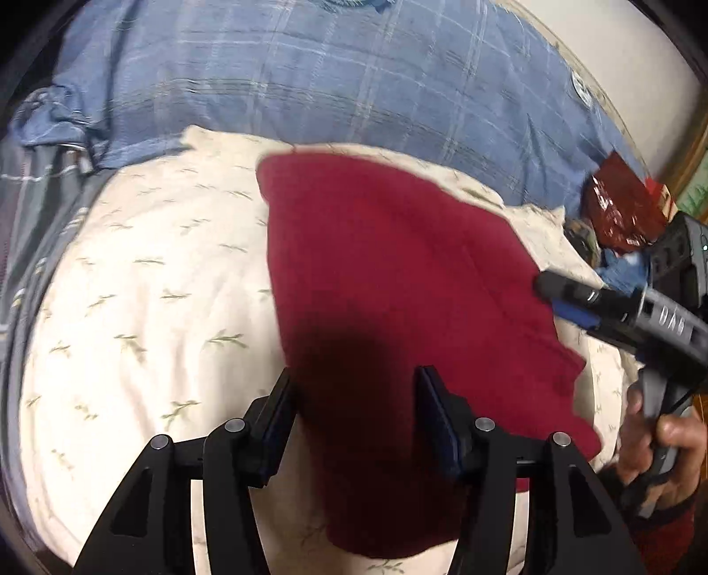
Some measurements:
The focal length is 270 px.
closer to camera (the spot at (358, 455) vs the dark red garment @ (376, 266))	The spot at (358, 455).
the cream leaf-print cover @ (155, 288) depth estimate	14.2 centimetres.
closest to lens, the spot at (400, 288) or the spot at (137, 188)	The spot at (400, 288).
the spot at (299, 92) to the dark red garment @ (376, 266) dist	29.0 centimetres.
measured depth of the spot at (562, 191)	41.6 centimetres.
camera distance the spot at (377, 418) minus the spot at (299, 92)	-16.2 centimetres.
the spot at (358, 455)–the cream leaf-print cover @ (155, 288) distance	15.6 centimetres.
